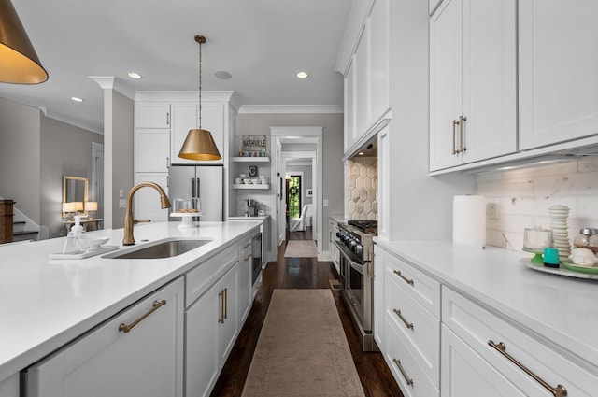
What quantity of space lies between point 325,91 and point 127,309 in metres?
4.11

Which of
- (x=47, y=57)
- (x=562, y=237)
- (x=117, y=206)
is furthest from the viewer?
(x=117, y=206)

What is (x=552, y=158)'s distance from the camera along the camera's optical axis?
1.13 meters

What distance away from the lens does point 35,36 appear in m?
2.93

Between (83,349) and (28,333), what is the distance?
0.41 ft

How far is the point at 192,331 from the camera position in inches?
48.4

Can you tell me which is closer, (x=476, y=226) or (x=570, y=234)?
(x=570, y=234)

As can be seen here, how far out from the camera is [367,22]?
229 cm

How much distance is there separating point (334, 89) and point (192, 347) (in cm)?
390

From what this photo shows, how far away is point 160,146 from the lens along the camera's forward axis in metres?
4.49

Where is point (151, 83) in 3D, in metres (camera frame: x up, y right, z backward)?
(1.71, -2.19, -4.12)

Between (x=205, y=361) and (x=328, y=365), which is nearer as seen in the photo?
(x=205, y=361)

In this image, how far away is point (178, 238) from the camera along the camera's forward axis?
1997 mm

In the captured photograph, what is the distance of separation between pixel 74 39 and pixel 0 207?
3229mm

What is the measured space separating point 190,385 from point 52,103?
6.08 meters

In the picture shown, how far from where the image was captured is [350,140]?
3145 millimetres

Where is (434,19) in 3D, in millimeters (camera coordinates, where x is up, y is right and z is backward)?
(1160, 873, -1786)

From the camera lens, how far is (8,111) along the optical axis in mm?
4914

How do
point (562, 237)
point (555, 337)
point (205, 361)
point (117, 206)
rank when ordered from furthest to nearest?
1. point (117, 206)
2. point (205, 361)
3. point (562, 237)
4. point (555, 337)

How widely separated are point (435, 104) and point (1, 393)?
6.94 feet

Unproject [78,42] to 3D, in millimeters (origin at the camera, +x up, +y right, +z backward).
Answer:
(1719, -2423, -3043)

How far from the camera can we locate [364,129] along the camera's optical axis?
2.44m
